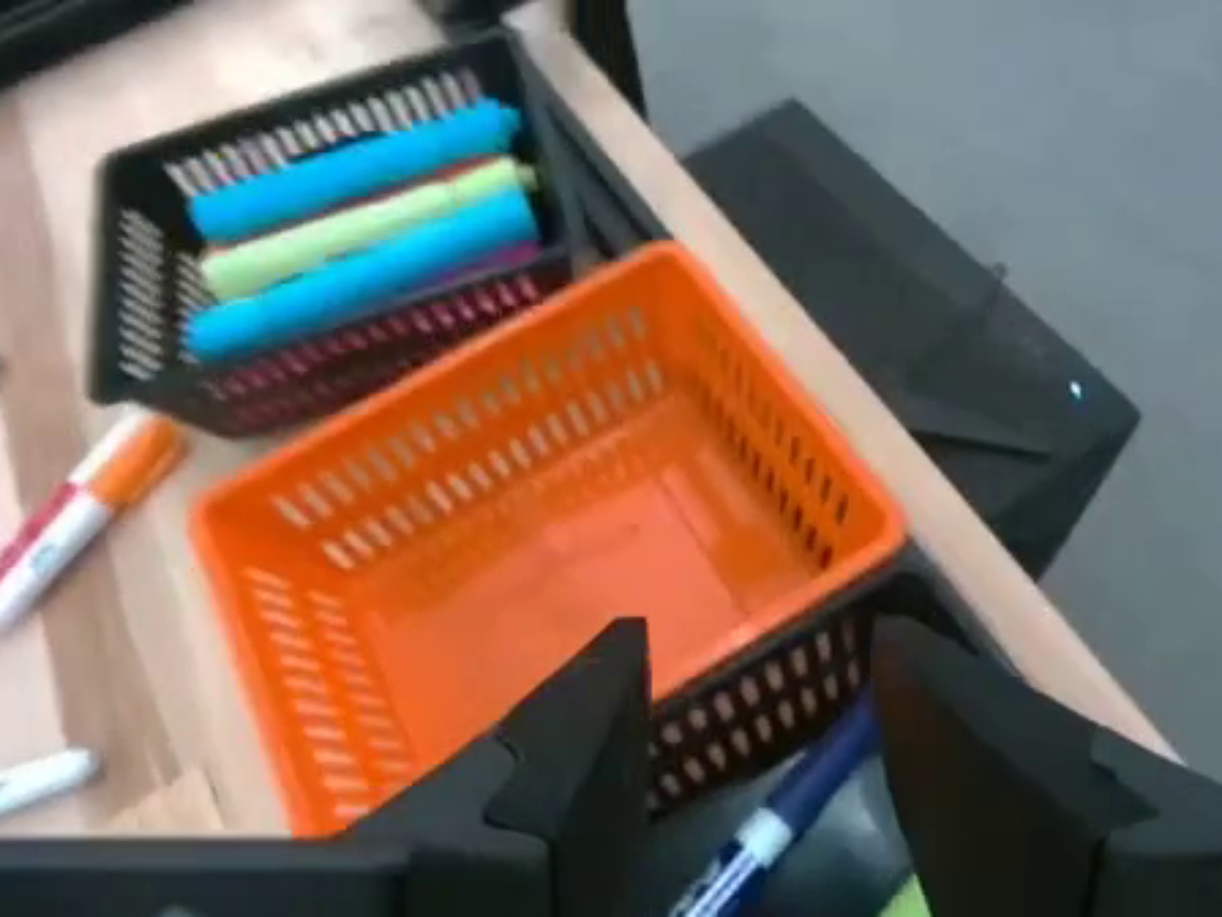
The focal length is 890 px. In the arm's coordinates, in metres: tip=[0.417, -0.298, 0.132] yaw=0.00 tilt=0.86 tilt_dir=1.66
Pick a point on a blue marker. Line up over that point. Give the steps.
Blue marker: pixel (773, 828)
Going straight down, the gripper lands at: (773, 808)
Offset right in the picture ≈ 0.000 m
Offset up in the picture ≈ -0.005 m
Picture right, in the arm's axes = (cos(yaw), sin(yaw)) = (cos(0.00), sin(0.00)) = (1.000, 0.000)
Picture up, in the arm's axes = (-sin(yaw), cos(yaw)) = (0.000, 1.000)
Move = offset right · picture right + offset up · picture up = 0.000 · (1.000, 0.000) + (-0.005) · (0.000, 1.000) = (0.000, -0.005) m
New position = tip + move = (0.417, -0.298) + (0.000, -0.005) = (0.417, -0.303) m
Length of the move = √(0.000² + (-0.005)²) = 0.005 m
Lined up to begin with (within 0.02 m)? 0.005 < 0.02, so yes
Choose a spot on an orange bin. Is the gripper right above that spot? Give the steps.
Orange bin: pixel (604, 473)
Going straight down, the gripper lands at: (773, 808)
Offset right in the picture ≈ -0.048 m
Offset up in the picture ≈ 0.104 m
Picture right, in the arm's axes = (cos(yaw), sin(yaw)) = (cos(0.00), sin(0.00)) = (1.000, 0.000)
Picture up, in the arm's axes = (-sin(yaw), cos(yaw)) = (0.000, 1.000)
Move = offset right · picture right + offset up · picture up = -0.048 · (1.000, 0.000) + 0.104 · (0.000, 1.000) = (-0.048, 0.104) m
New position = tip + move = (0.417, -0.298) + (-0.048, 0.104) = (0.369, -0.194) m
Length of the move = √((-0.048)² + 0.104²) = 0.115 m
Lined up (within 0.02 m)? 0.115 ≥ 0.02, so no
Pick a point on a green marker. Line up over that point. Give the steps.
Green marker: pixel (246, 268)
Going straight down, the gripper lands at: (773, 808)
Offset right in the picture ≈ -0.175 m
Offset up in the picture ≈ 0.181 m
Picture right, in the arm's axes = (cos(yaw), sin(yaw)) = (cos(0.00), sin(0.00)) = (1.000, 0.000)
Picture up, in the arm's axes = (-sin(yaw), cos(yaw)) = (0.000, 1.000)
Move = offset right · picture right + offset up · picture up = -0.175 · (1.000, 0.000) + 0.181 · (0.000, 1.000) = (-0.175, 0.181) m
New position = tip + move = (0.417, -0.298) + (-0.175, 0.181) = (0.242, -0.117) m
Length of the move = √((-0.175)² + 0.181²) = 0.252 m
Lined up to begin with (within 0.02 m)? 0.252 ≥ 0.02, so no
